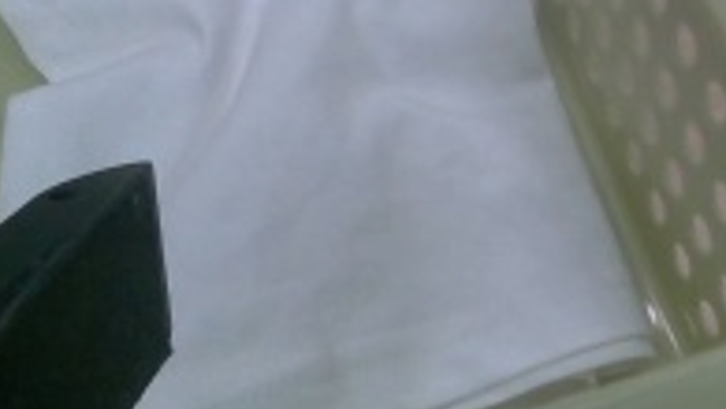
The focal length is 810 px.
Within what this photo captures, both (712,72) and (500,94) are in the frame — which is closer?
(712,72)

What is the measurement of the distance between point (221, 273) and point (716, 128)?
0.394 feet

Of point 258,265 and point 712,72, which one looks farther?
point 258,265

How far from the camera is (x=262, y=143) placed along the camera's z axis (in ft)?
0.711

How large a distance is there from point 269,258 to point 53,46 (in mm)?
96

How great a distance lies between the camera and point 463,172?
213 mm

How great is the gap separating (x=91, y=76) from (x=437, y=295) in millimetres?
117

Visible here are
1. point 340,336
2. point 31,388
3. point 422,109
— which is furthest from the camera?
point 422,109

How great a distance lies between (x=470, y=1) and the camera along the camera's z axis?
235mm

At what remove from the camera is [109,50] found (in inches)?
9.31

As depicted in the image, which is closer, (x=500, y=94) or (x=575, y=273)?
(x=575, y=273)

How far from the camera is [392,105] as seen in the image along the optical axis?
221 mm

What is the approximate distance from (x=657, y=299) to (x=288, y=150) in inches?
4.02

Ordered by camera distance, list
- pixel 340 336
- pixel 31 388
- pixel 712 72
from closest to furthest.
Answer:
1. pixel 31 388
2. pixel 712 72
3. pixel 340 336

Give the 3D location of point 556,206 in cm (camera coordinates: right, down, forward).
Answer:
(5.1, 0.0, 20.8)

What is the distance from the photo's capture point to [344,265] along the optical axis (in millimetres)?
204

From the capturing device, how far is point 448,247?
204 millimetres

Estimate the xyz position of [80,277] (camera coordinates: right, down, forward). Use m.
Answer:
(-0.026, 0.007, 0.078)

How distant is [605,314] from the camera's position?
0.192 m

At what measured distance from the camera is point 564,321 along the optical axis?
0.192 m

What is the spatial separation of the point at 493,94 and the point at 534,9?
0.034 metres

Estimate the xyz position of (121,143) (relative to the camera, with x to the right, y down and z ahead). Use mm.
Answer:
(-65, -17, 224)

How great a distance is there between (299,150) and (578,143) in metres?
0.078
